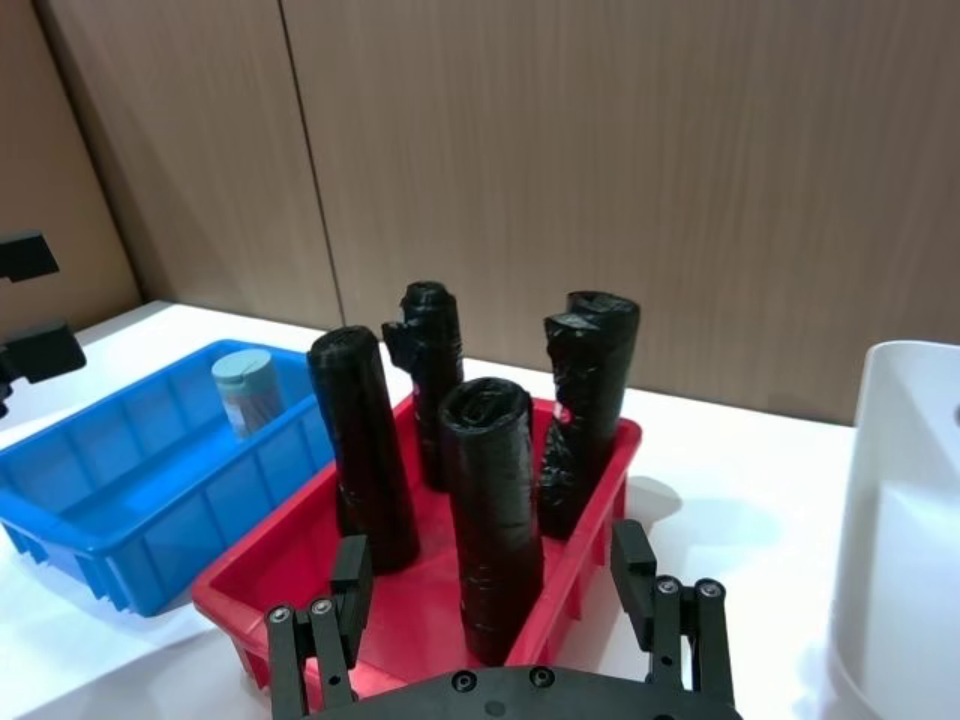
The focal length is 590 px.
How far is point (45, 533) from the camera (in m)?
0.347
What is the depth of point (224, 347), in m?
0.571
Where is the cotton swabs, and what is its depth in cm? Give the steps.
Position in the image: (248, 387)
Opposite edges: (222, 400), (276, 382)
Size in the image = √((276 - 222)² + (400 - 382)²) = 57 px
Actual size ≈ 4.6 cm
Depth = focal length × actual size / size in the image = 590 × 4.6 / 57 = 47.6 cm
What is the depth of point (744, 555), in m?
0.387
